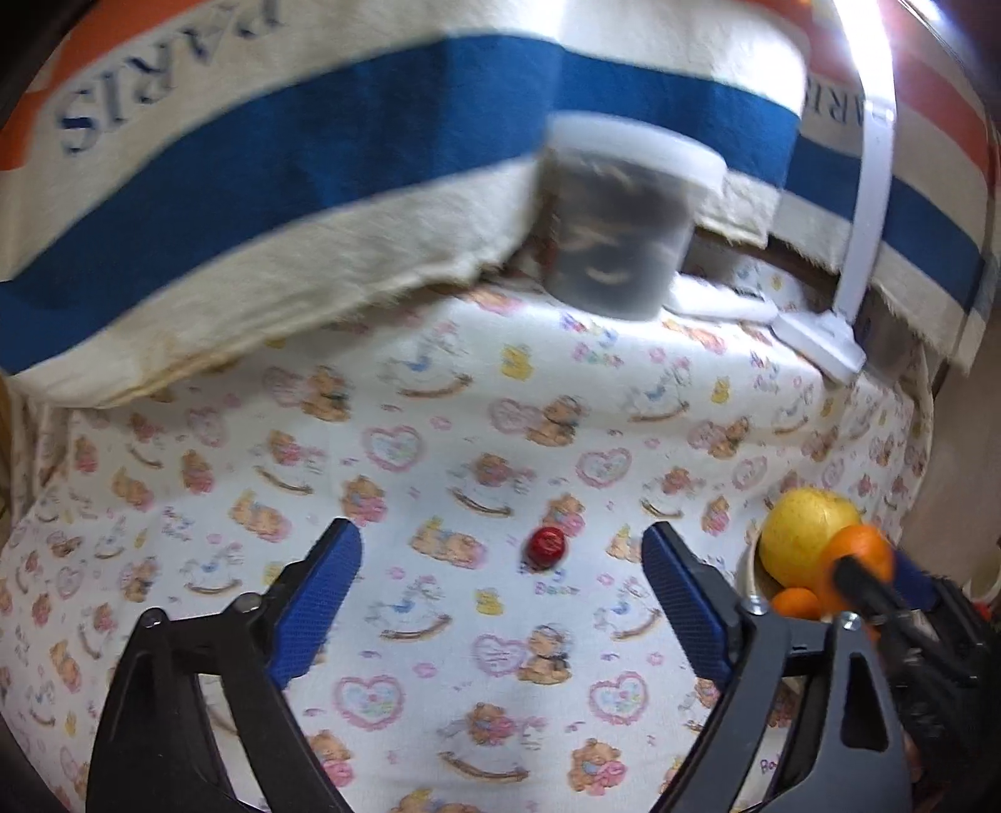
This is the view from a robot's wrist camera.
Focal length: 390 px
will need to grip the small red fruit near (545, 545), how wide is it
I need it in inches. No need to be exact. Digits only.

1

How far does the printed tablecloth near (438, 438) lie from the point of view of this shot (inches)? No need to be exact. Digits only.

9

